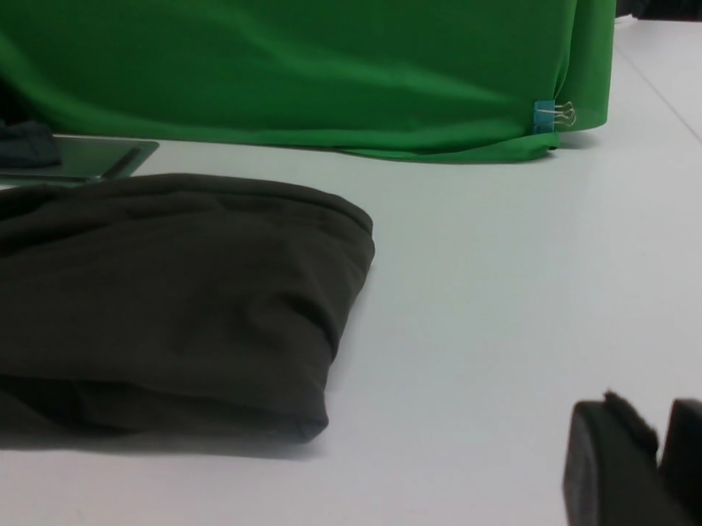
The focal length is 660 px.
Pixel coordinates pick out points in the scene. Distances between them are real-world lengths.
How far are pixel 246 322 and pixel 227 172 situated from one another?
0.292m

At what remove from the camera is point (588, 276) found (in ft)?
1.444

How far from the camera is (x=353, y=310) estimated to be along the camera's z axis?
0.403m

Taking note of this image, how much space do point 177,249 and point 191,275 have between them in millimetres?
27

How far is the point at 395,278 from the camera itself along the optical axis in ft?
1.427

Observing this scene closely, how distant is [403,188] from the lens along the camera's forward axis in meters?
0.555

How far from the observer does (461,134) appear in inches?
25.50

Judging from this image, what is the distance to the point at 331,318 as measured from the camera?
0.339 metres

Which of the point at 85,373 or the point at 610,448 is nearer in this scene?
the point at 610,448

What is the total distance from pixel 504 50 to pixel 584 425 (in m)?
0.570

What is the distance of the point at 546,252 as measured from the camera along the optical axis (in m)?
0.467

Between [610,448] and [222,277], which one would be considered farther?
[222,277]

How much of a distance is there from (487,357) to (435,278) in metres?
0.085

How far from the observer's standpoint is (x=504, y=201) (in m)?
0.537

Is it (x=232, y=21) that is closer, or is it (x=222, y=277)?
(x=222, y=277)

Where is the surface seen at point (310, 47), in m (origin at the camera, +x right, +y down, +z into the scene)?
(-0.037, -0.199, 0.618)

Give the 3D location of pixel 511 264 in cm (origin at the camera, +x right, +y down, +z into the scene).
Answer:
(11.1, 0.1, 45.3)

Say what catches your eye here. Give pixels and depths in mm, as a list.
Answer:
- shirt (119, 293): 344 mm
